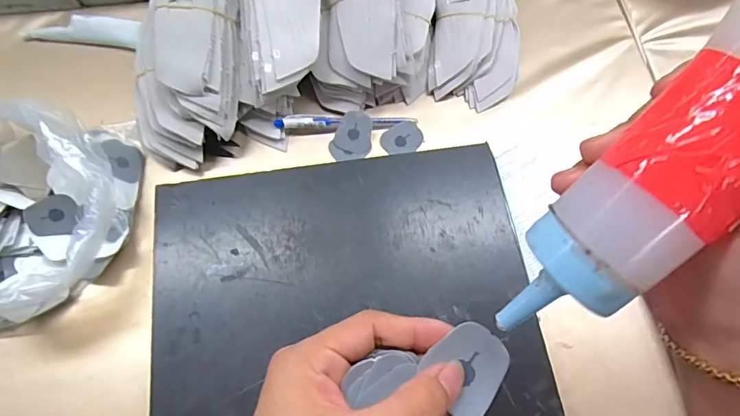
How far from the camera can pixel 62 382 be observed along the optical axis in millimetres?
369

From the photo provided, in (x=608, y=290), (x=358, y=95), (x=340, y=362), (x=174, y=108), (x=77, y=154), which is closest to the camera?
(x=608, y=290)

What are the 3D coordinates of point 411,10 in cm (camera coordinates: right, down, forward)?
(4.2, -19.7, 46.8)

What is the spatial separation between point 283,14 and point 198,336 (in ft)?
0.95

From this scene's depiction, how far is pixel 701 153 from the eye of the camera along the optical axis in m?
0.15

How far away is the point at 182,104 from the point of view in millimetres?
407

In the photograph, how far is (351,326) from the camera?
0.684ft

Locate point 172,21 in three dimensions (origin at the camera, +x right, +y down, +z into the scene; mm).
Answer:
(-176, -167, 419)

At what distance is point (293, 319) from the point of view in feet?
1.22

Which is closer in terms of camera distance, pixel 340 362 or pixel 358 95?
pixel 340 362

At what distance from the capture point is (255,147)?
0.46m

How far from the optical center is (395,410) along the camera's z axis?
7.28 inches

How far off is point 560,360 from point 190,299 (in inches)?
12.03

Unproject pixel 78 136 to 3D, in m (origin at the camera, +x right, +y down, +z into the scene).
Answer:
(-0.229, -0.056, 0.367)

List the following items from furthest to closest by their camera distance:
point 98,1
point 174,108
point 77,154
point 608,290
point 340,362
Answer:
point 98,1 → point 174,108 → point 77,154 → point 340,362 → point 608,290

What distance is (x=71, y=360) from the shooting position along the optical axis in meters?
0.38

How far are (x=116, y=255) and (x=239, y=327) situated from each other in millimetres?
137

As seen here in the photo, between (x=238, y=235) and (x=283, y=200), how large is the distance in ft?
0.16

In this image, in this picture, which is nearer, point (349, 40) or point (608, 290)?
point (608, 290)

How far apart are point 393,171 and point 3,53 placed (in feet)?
1.41

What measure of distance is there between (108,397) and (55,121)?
0.728ft

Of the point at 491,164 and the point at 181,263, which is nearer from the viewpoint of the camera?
the point at 181,263

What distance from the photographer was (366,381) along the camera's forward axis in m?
0.20
